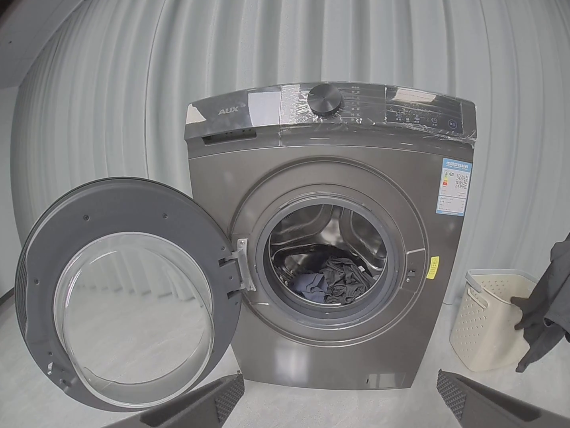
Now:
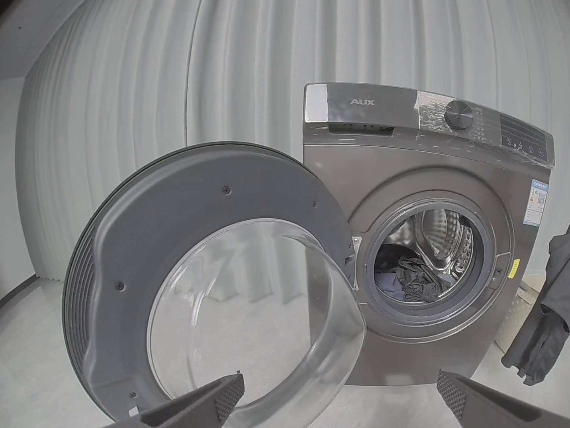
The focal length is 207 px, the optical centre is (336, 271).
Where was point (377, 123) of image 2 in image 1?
[240, 128]
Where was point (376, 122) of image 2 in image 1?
[239, 127]
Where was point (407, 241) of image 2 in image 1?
[341, 241]
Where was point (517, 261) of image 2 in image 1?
[436, 258]
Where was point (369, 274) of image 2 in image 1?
[260, 275]
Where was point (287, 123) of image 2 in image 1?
hidden
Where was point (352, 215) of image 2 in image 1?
[234, 219]
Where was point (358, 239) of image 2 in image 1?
[245, 241]
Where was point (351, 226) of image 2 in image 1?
[237, 228]
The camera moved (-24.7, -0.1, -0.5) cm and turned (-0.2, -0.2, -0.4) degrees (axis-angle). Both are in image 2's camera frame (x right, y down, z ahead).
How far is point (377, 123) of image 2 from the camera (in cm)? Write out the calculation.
Match in image 1: (240, 128)
Lens distortion: too large to triangulate
Depth ≈ 31.7 cm
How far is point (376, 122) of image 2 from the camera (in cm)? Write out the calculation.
Match in image 1: (239, 127)
Lens distortion: too large to triangulate
Depth ≈ 31.7 cm
